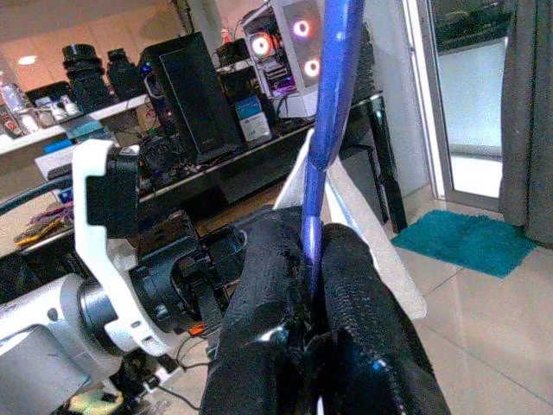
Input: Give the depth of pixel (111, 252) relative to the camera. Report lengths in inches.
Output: 7.1in.
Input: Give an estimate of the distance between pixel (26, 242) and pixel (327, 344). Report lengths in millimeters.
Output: 1367mm.
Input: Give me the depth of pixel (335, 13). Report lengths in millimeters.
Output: 63mm.
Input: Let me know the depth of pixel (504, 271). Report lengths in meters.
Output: 1.236m.
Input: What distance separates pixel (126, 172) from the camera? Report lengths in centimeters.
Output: 16.6cm.
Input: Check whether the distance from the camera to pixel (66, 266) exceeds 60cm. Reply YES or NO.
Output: YES.
